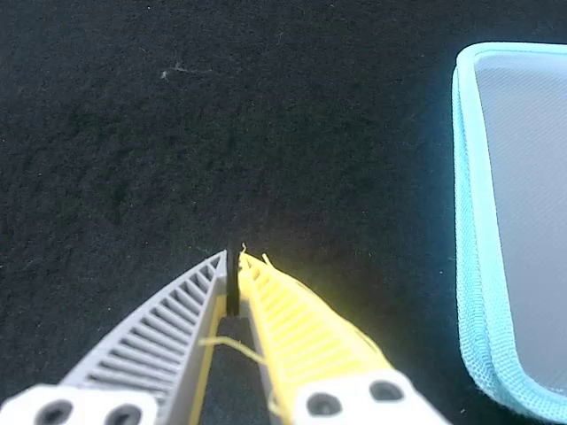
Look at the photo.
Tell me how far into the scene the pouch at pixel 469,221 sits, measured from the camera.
19.0 cm.

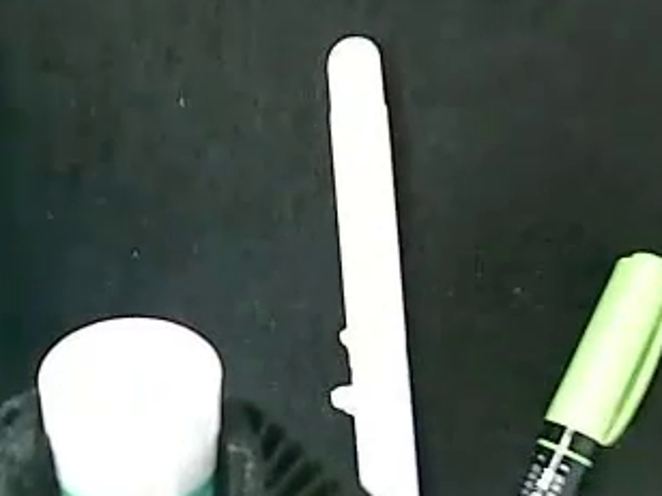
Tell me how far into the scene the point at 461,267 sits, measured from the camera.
22.1 cm.

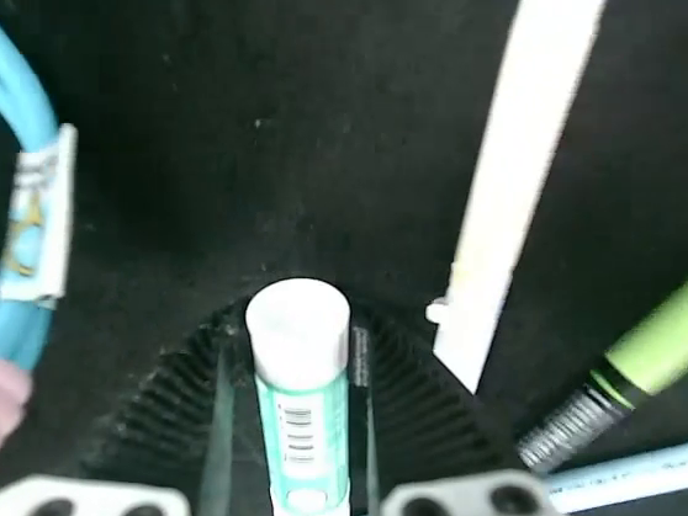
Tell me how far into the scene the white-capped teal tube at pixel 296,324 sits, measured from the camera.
11.7 cm.

